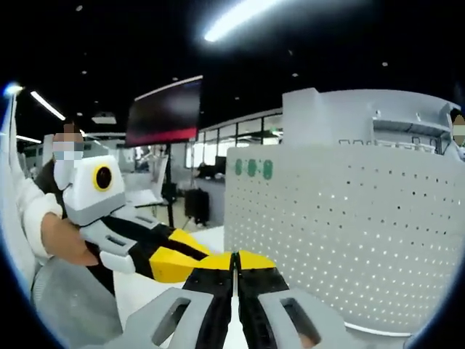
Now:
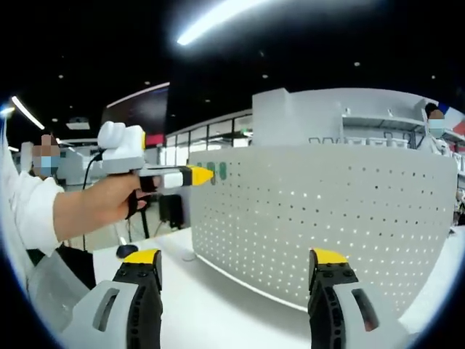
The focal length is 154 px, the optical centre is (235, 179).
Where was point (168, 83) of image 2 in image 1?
[201, 76]
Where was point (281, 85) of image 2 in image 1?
[311, 84]
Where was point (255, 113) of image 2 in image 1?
[285, 112]
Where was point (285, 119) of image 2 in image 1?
[315, 119]
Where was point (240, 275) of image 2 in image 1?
hidden
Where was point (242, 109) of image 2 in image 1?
[272, 108]
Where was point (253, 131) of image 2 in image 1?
[284, 131]
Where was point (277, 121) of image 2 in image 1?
[308, 121]
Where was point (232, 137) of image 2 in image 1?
[261, 136]
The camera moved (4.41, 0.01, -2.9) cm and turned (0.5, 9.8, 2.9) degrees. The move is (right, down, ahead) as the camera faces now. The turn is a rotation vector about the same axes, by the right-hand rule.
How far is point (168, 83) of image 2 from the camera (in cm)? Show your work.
In image 1: (201, 76)
Lens distortion: too large to triangulate
Depth ≈ 62.4 cm
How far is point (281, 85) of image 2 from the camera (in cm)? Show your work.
In image 1: (311, 84)
Lens distortion: too large to triangulate
Depth ≈ 237.1 cm
